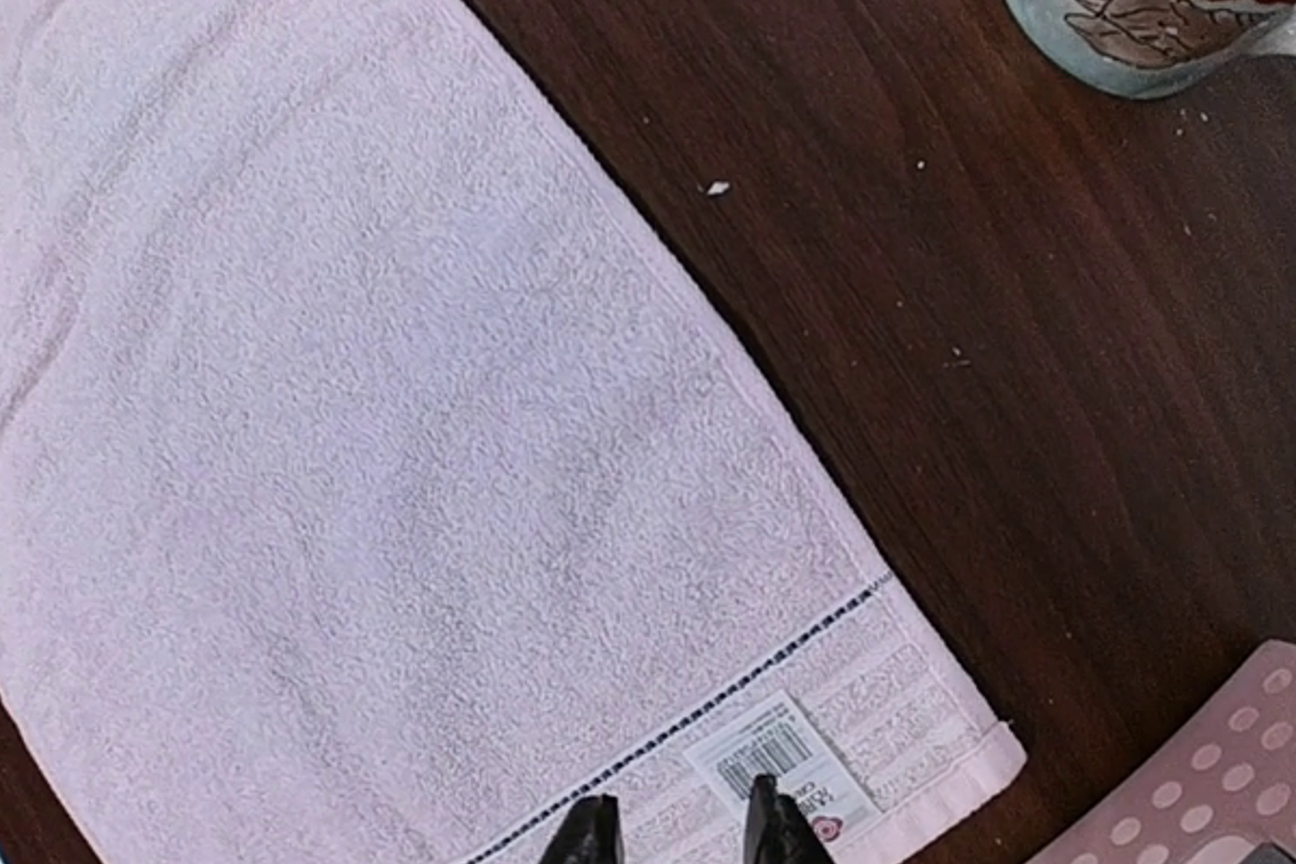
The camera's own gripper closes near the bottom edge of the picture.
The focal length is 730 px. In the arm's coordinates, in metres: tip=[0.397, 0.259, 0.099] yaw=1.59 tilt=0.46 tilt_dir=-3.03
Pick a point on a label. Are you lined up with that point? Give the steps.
Label: pixel (776, 741)
Where the gripper would land: (700, 670)
Offset right in the image ≈ 0.019 m
Offset up in the image ≈ -0.020 m
Image right, in the arm's axes = (cos(yaw), sin(yaw)) = (cos(1.59), sin(1.59)) = (-0.019, 1.000)
Image up, in the arm's axes = (-sin(yaw), cos(yaw)) = (-1.000, -0.019)
Move = offset right × image right + offset up × image up = 0.019 × (-0.019, 1.000) + (-0.020) × (-1.000, -0.019) = (0.020, 0.019) m
New position = tip + move = (0.397, 0.259) + (0.020, 0.019) = (0.417, 0.278) m
Distance to move = √(0.020² + 0.019²) = 0.028 m
Lined up (within 0.02 m)? 0.028 ≥ 0.02, so no
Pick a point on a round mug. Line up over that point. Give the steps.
Round mug: pixel (1135, 7)
Where the gripper would land: (700, 670)
Offset right in the image ≈ 0.107 m
Offset up in the image ≈ 0.154 m
Image right, in the arm's axes = (cos(yaw), sin(yaw)) = (cos(1.59), sin(1.59)) = (-0.019, 1.000)
Image up, in the arm's axes = (-sin(yaw), cos(yaw)) = (-1.000, -0.019)
Move = offset right × image right + offset up × image up = 0.107 × (-0.019, 1.000) + 0.154 × (-1.000, -0.019) = (-0.156, 0.104) m
New position = tip + move = (0.397, 0.259) + (-0.156, 0.104) = (0.241, 0.363) m
Distance to move = √((-0.156)² + 0.104²) = 0.187 m
Lined up to begin with (within 0.02 m)? 0.187 ≥ 0.02, so no
